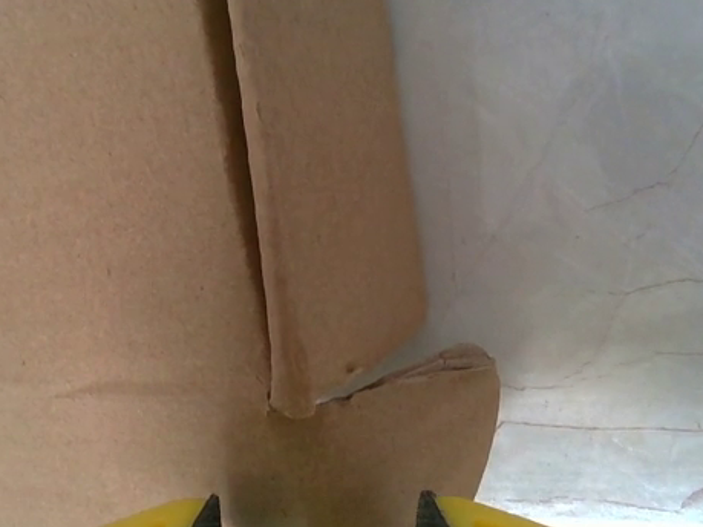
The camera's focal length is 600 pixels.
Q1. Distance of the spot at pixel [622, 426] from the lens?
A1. roughly 11.3 cm

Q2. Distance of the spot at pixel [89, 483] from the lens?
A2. roughly 11.0 cm

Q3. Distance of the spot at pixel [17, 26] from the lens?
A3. roughly 8.9 cm

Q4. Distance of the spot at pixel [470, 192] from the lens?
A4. roughly 11.7 cm

